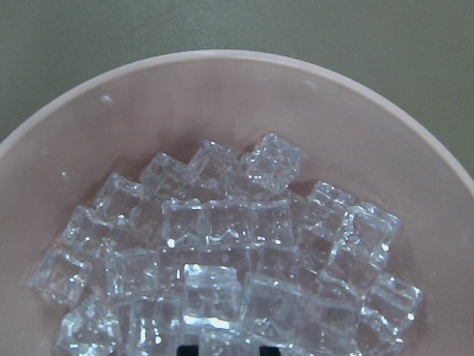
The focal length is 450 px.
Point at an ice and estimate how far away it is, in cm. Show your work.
Pixel: (59, 278)
Edges: (39, 266), (83, 288)
Span in the image = √((83 − 39)² + (288 − 266)²) = 49 px
Real span ≈ 2.2 cm
Depth = focal length × real span ÷ span in the image = 450 × 2.2 ÷ 49 = 20.2 cm
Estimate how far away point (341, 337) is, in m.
0.191
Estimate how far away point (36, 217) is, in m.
0.189
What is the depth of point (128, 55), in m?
0.267
